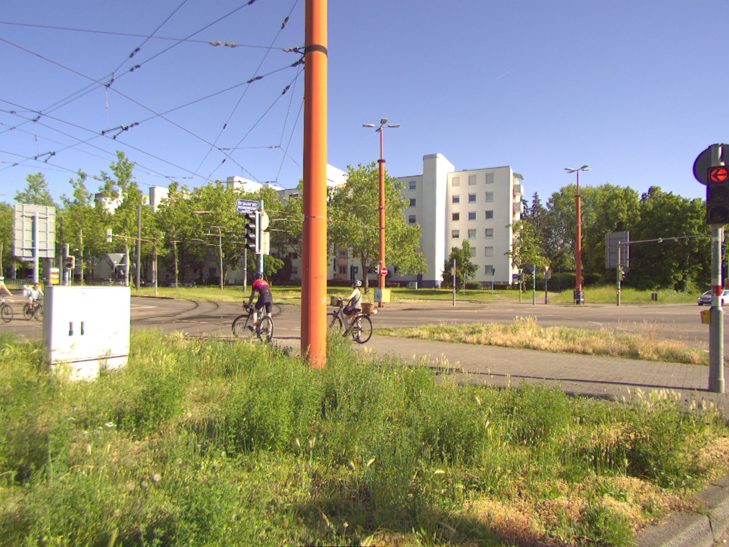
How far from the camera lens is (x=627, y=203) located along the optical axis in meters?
77.5

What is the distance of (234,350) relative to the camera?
7581 mm

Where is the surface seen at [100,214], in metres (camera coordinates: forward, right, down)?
(43.23, -26.32, -5.64)

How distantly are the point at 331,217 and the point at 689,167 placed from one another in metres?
47.4

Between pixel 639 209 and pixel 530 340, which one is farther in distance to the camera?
pixel 639 209

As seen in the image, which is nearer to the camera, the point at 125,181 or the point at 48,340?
the point at 48,340

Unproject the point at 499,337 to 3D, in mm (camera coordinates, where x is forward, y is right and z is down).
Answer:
(11855, 3484, 1586)

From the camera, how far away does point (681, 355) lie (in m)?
9.62

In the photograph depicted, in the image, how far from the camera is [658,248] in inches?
2499

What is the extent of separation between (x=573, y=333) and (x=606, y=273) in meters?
57.5

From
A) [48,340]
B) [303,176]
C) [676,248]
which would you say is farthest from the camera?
[676,248]

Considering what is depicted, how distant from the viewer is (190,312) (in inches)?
910

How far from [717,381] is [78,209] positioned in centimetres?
5549

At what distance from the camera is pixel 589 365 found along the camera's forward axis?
8.39 m

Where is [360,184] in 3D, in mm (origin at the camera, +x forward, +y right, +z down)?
(55527, -574, -10512)

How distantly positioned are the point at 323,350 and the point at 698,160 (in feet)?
21.3

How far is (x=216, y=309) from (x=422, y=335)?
15652 mm

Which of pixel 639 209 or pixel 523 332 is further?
pixel 639 209

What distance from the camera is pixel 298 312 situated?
298 inches

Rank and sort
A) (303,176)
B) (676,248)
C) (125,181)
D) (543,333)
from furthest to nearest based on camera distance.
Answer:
(676,248)
(125,181)
(543,333)
(303,176)

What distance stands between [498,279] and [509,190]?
1605 cm

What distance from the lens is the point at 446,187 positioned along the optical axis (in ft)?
245

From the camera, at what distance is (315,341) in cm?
753
